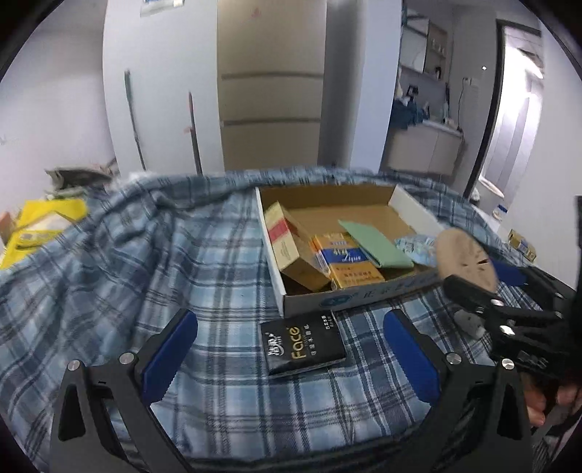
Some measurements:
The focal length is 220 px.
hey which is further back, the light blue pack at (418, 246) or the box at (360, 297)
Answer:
the light blue pack
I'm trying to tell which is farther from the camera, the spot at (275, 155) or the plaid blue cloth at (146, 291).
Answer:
the spot at (275, 155)
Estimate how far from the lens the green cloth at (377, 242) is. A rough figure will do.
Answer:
~26 centimeters
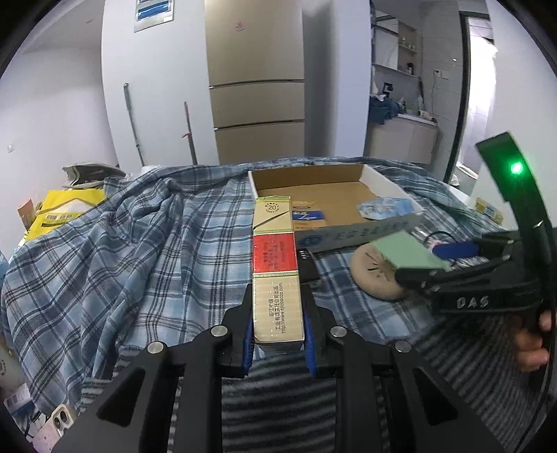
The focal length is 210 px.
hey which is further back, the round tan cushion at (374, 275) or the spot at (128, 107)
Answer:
the spot at (128, 107)
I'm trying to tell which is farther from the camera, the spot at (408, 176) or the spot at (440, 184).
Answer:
the spot at (408, 176)
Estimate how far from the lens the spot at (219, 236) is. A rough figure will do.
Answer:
~29 centimeters
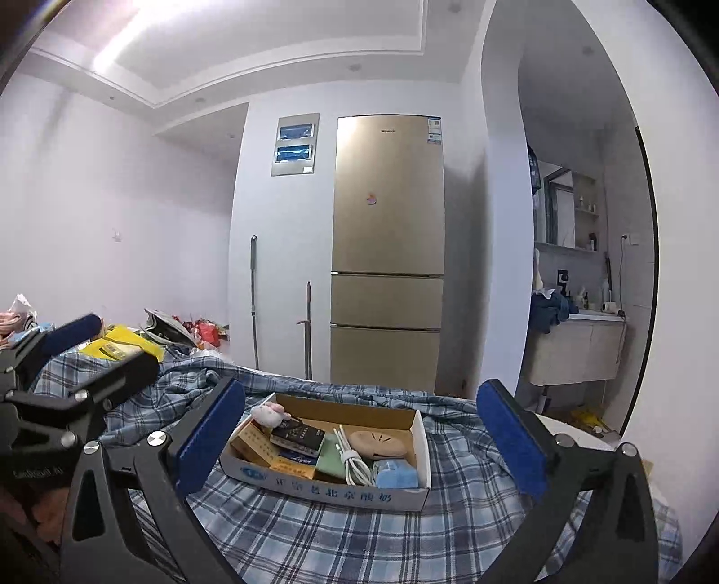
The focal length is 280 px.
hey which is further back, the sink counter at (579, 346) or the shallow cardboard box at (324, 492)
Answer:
the sink counter
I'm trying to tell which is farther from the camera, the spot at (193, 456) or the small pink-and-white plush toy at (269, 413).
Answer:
the small pink-and-white plush toy at (269, 413)
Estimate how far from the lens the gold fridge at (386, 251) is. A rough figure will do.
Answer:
~125 centimeters
